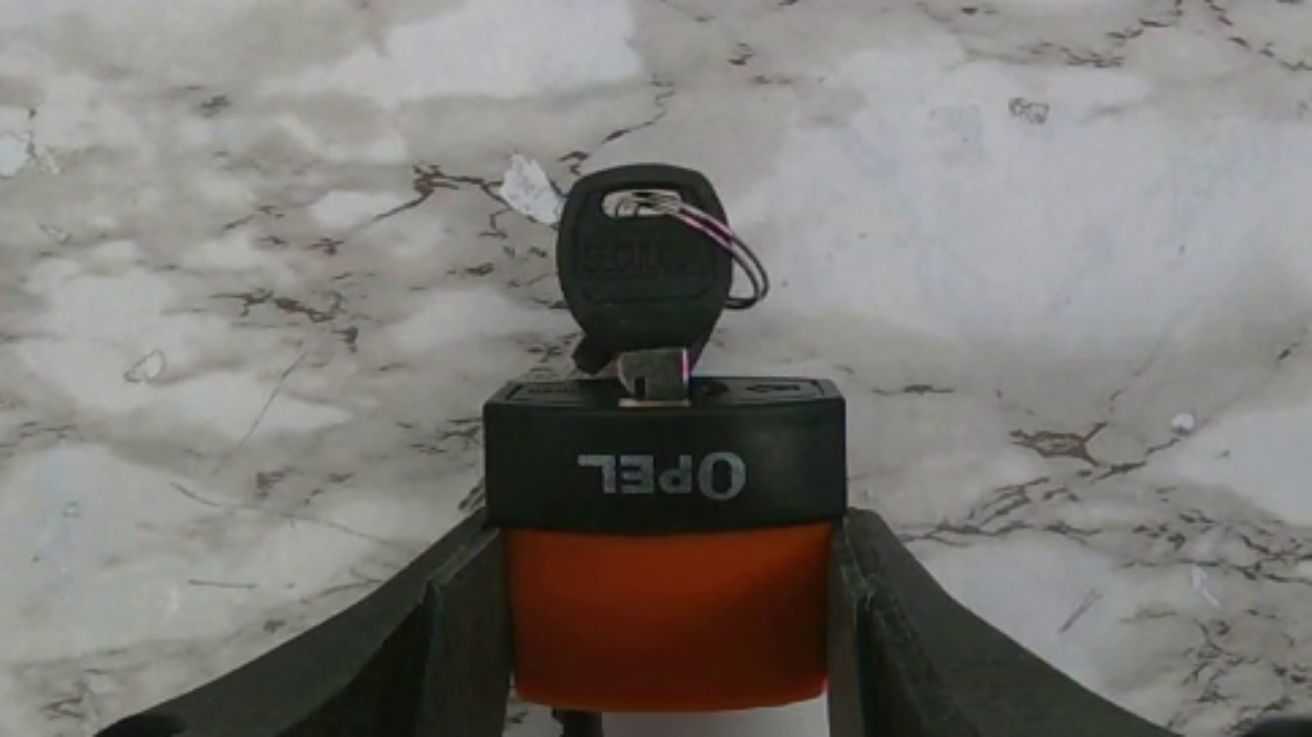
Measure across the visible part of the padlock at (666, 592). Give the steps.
Real size ≈ 3.9 cm
Edges: (666, 405), (666, 711)
Size in pixels = 711 - 405 = 306 px
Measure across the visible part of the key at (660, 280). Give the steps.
Real size ≈ 2.1 cm
Edges: (562, 280), (730, 280)
Size in pixels = 730 - 562 = 168 px
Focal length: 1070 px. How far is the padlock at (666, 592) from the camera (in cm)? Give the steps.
Distance = focal length * real size / size in pixels = 1070 * 3.9 / 306 = 13.6 cm
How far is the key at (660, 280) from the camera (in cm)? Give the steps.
Distance = focal length * real size / size in pixels = 1070 * 2.1 / 168 = 13.4 cm
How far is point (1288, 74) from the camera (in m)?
0.202
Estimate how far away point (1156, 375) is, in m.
0.190
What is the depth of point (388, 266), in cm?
17.3
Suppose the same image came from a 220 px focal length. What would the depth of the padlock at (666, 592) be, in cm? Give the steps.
Distance = focal length * real size / size in pixels = 220 * 3.9 / 306 = 2.8 cm
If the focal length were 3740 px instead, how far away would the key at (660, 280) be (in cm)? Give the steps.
Distance = focal length * real size / size in pixels = 3740 * 2.1 / 168 = 46.8 cm
